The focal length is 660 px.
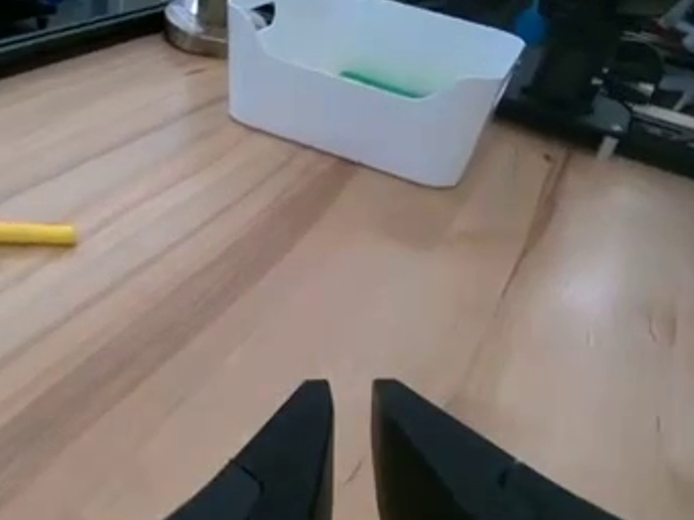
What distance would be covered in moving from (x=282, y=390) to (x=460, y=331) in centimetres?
10.5

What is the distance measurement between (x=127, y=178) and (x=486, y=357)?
0.765 ft

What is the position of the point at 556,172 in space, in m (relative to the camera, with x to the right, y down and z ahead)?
(0.162, -0.068, 0.535)

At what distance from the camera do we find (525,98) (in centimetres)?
59.8

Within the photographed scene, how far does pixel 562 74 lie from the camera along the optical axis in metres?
0.58

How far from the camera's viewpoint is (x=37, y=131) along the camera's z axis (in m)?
0.42

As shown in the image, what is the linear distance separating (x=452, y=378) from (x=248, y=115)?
26.5 centimetres

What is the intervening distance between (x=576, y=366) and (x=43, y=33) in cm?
46.6

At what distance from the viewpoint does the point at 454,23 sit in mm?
531

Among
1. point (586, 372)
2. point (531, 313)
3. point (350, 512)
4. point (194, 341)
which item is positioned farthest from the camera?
point (531, 313)

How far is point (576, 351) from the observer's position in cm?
34.3

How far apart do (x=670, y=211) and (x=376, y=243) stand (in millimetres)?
257

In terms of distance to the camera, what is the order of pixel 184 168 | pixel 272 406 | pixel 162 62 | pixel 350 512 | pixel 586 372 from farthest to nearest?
pixel 162 62
pixel 184 168
pixel 586 372
pixel 272 406
pixel 350 512

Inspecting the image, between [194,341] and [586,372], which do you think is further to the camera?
[586,372]

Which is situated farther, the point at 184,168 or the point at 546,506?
the point at 184,168

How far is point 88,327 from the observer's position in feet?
0.92

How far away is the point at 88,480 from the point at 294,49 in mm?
417

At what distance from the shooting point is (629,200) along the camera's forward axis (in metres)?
0.52

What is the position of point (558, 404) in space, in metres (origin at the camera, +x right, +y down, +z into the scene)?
(0.096, 0.066, 0.305)

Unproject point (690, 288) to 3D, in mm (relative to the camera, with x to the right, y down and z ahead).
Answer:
(210, 18, 421)

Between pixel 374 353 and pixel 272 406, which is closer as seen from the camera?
pixel 272 406

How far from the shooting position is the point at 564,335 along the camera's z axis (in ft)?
1.16

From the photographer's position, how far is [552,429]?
0.29m
